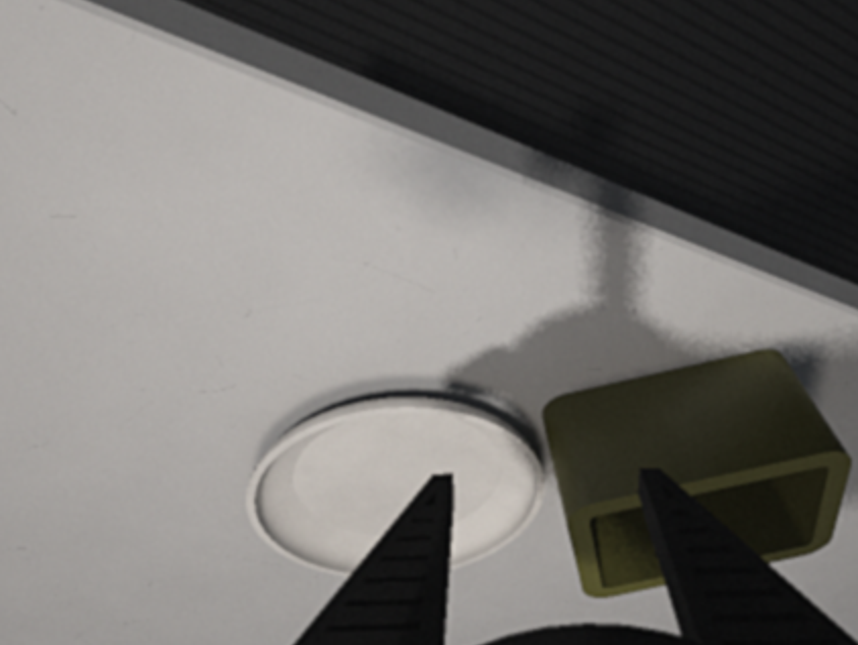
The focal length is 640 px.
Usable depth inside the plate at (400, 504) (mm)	13
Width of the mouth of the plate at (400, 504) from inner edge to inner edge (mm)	126
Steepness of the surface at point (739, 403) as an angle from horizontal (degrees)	90
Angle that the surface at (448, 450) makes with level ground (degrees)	0
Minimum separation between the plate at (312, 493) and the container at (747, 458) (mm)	5
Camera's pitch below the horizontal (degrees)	48
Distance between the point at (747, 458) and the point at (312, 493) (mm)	192
